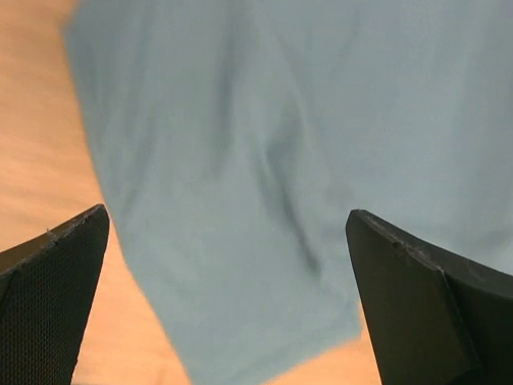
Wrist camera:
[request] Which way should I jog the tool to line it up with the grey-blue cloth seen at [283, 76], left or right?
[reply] right
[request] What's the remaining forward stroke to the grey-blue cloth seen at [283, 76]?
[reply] 21.5 cm
